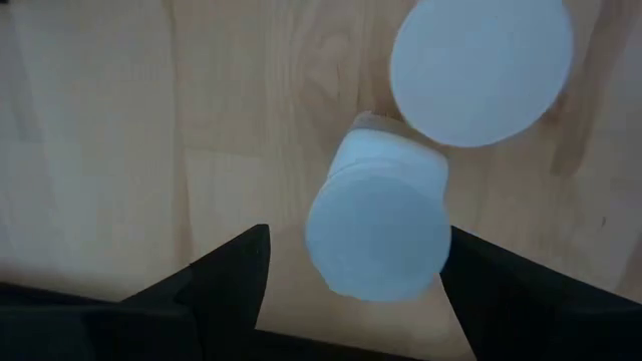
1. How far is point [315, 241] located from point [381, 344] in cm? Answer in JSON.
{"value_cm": 13.7}
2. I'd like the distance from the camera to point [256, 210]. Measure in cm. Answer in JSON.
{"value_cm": 17.5}
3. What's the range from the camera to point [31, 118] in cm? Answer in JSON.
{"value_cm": 17.9}
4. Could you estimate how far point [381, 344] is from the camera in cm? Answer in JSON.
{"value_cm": 18.9}
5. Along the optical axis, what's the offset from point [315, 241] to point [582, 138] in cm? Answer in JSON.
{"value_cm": 5.5}
